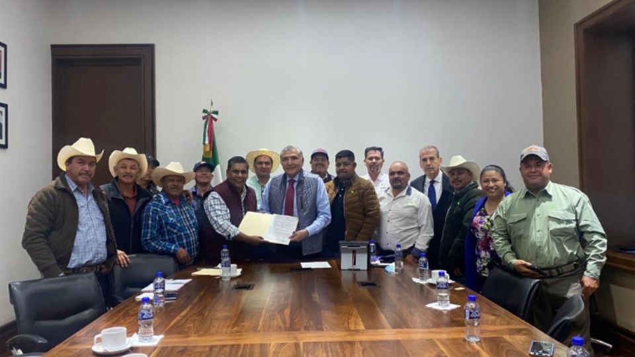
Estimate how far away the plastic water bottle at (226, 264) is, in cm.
289.8
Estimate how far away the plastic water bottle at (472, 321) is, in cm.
176.3
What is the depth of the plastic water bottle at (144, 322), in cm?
176.5
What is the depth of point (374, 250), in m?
3.563
